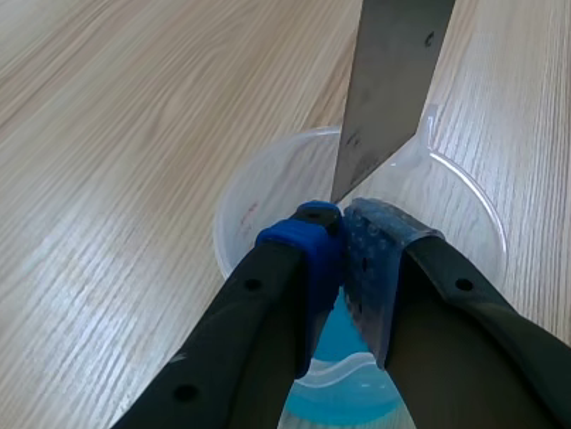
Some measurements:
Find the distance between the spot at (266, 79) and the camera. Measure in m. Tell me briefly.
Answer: About 0.361 meters from the camera.
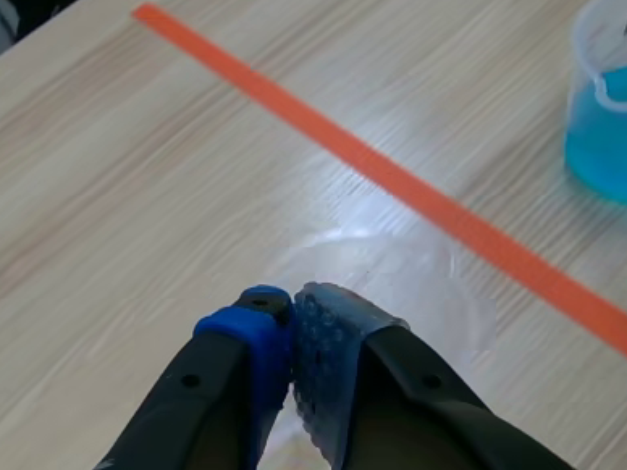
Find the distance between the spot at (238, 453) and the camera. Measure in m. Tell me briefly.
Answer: About 0.082 meters from the camera.
